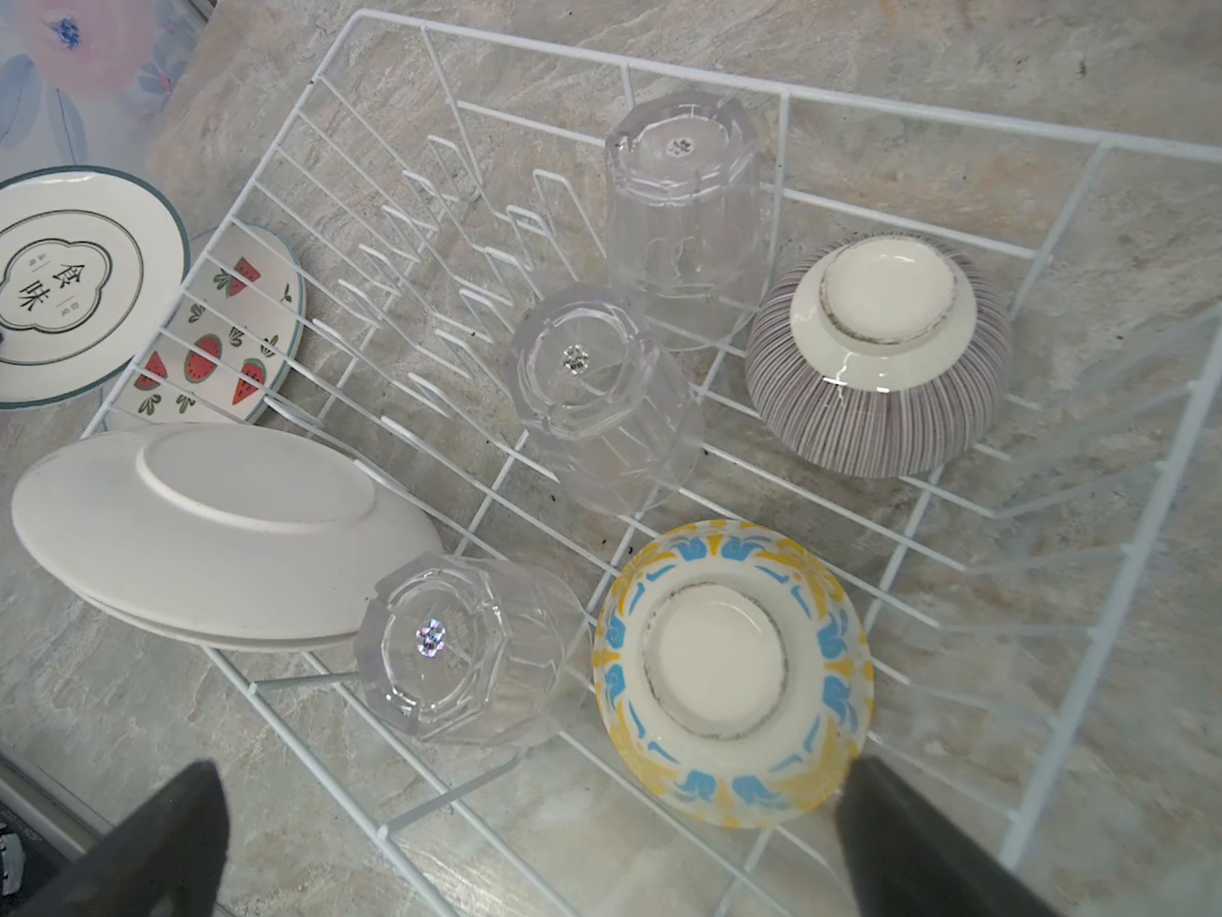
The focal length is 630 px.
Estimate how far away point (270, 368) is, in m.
0.484
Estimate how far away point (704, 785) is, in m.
0.236
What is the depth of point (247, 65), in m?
0.653
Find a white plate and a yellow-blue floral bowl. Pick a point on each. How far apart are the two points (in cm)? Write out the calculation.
White plate: at (55, 257), depth ≈ 44.3 cm
Yellow-blue floral bowl: at (733, 669), depth ≈ 23.3 cm
Gap across the image ≈ 45.6 cm
Depth gap = 44.3 - 23.3 = 21.0 cm
Total distance = sqrt(gap across the image^2 + depth gap^2) = sqrt(45.6^2 + 21.0^2) = 50.2 cm
